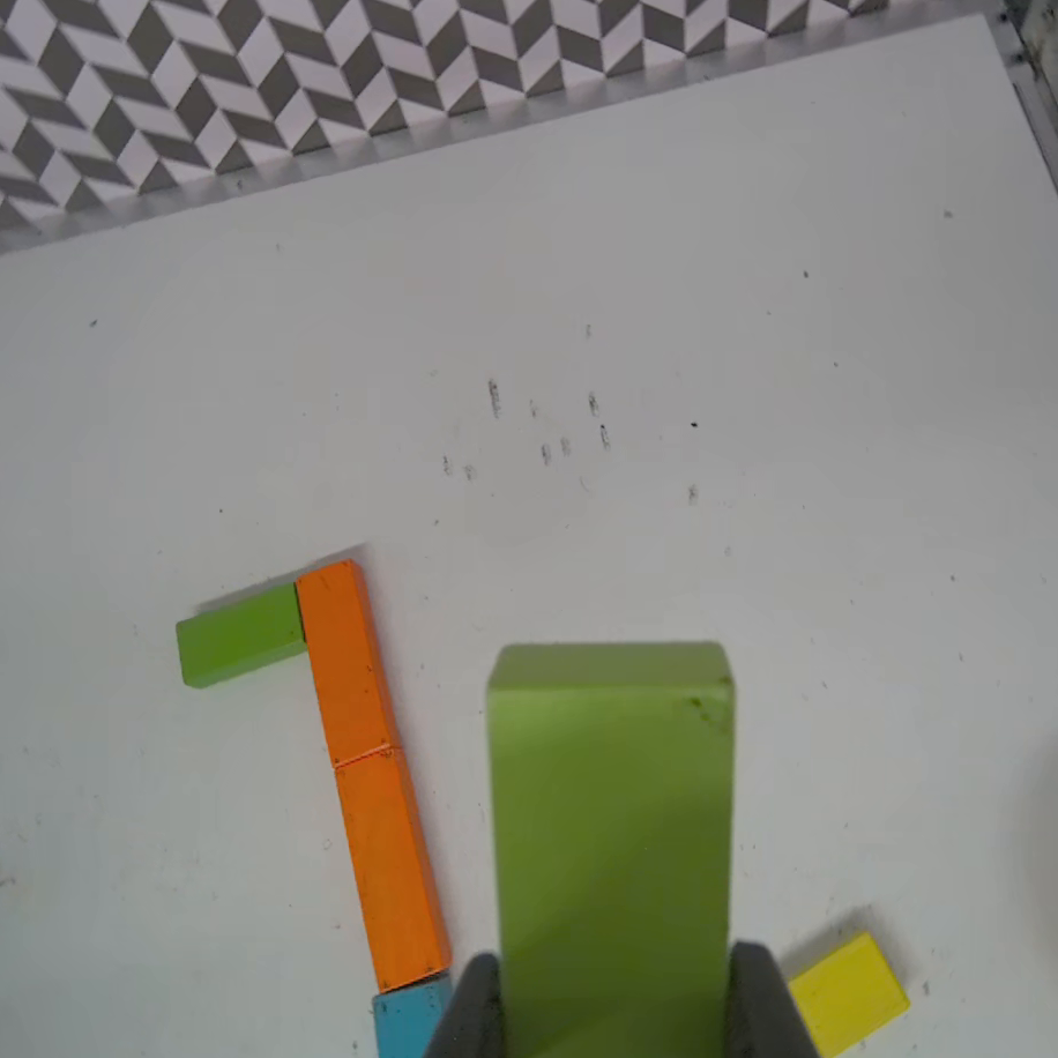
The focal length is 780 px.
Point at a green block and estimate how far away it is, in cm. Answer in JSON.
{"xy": [611, 819], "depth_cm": 7.4}
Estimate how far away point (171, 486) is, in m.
0.41
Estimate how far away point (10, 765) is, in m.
0.37
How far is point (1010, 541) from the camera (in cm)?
36.2
